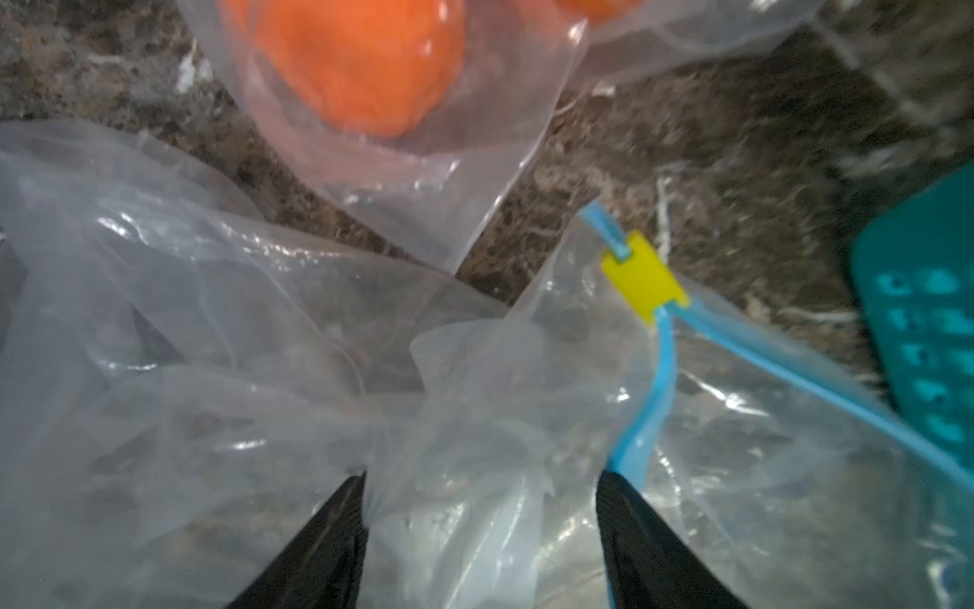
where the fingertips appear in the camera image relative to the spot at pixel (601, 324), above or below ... below
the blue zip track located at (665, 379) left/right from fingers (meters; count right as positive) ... 0.069
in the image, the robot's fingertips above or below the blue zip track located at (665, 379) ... below
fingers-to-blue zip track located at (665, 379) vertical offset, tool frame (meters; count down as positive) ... -0.005
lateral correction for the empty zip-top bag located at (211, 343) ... left
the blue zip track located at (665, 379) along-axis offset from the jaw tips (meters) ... 0.037
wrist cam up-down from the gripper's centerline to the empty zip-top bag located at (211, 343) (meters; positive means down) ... -0.009
